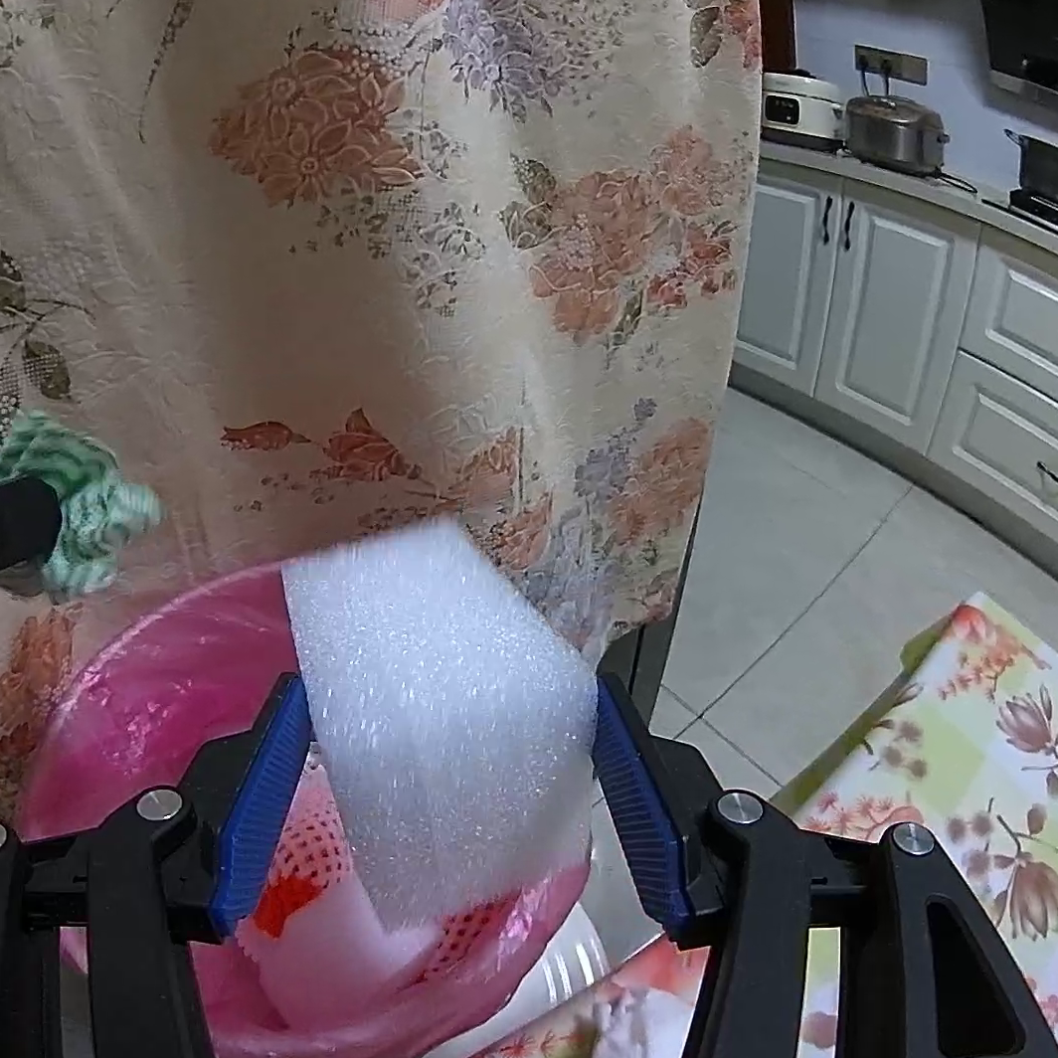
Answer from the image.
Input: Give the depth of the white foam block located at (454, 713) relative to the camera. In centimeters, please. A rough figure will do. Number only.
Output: 10
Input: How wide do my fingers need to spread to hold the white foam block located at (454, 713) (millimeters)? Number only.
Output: 51
